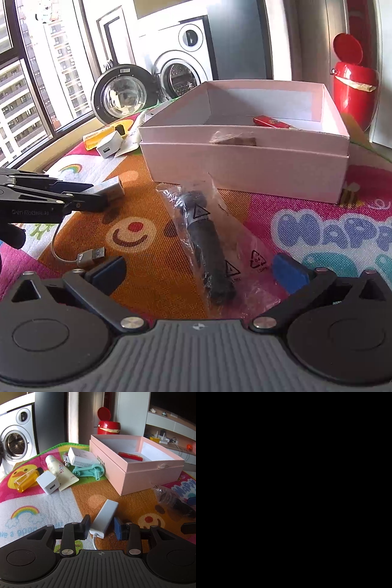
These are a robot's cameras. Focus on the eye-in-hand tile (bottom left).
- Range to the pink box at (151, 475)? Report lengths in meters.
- ~0.209 metres.
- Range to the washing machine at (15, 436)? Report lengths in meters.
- ~0.987 metres.
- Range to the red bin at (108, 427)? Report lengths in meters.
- ~1.050 metres.
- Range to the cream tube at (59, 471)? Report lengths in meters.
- ~0.241 metres.
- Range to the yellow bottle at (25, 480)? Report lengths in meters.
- ~0.201 metres.
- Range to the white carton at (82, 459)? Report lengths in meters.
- ~0.248 metres.
